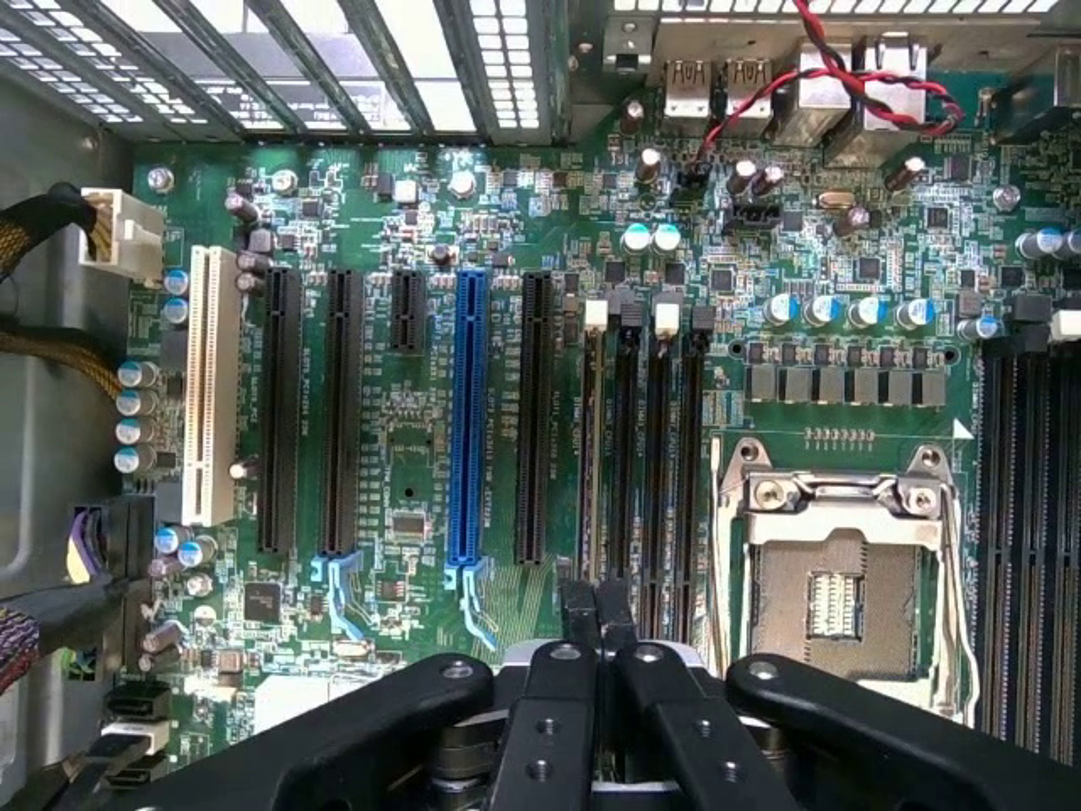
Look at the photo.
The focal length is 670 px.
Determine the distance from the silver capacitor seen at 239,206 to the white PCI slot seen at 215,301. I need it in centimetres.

3.1

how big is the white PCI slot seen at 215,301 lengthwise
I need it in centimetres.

8.5

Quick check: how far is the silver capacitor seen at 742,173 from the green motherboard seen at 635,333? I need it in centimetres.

5.8

